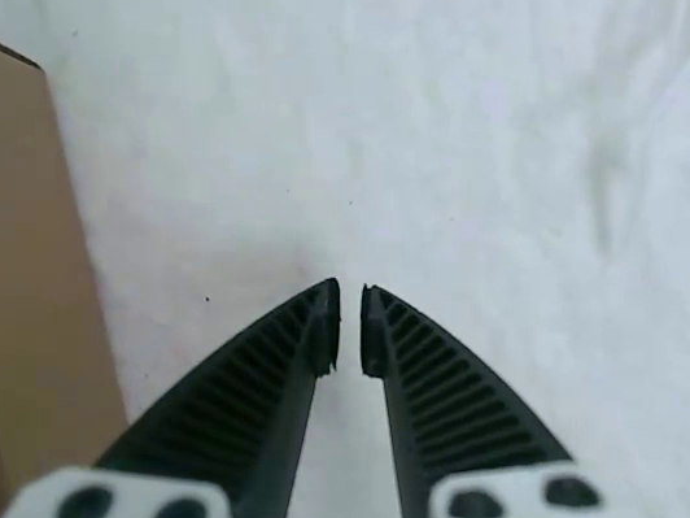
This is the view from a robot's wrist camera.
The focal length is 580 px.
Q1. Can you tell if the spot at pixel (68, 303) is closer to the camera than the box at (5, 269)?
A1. no

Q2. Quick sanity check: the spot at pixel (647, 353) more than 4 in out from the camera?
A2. yes

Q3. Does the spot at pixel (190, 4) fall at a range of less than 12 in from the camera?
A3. yes

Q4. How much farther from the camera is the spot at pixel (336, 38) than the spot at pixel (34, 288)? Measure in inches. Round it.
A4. about 1 in

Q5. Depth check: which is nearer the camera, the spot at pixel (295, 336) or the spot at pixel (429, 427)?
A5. the spot at pixel (429, 427)

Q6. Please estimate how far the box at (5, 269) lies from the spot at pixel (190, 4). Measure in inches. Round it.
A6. about 3 in

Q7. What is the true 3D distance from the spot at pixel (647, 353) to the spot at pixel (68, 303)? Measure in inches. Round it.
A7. about 6 in

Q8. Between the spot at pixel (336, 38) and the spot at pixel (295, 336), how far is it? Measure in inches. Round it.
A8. about 3 in

